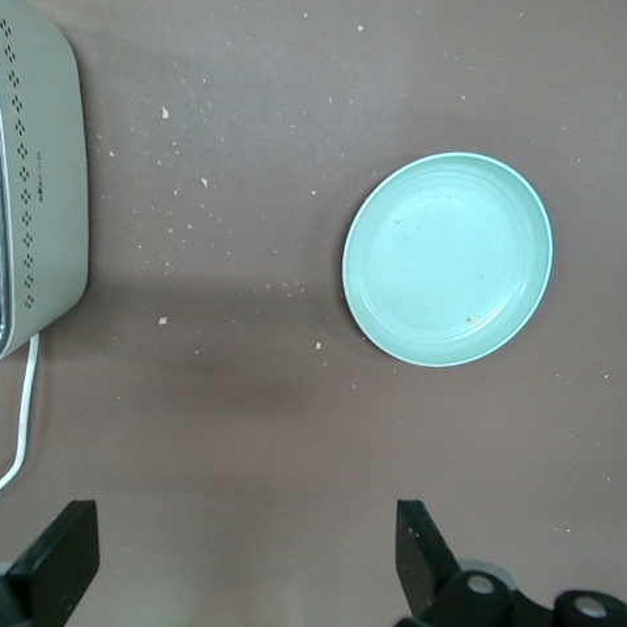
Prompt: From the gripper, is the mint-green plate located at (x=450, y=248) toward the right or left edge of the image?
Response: right

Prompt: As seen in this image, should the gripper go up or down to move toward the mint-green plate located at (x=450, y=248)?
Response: up

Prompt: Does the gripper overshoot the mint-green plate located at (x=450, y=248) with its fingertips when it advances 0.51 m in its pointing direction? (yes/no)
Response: yes

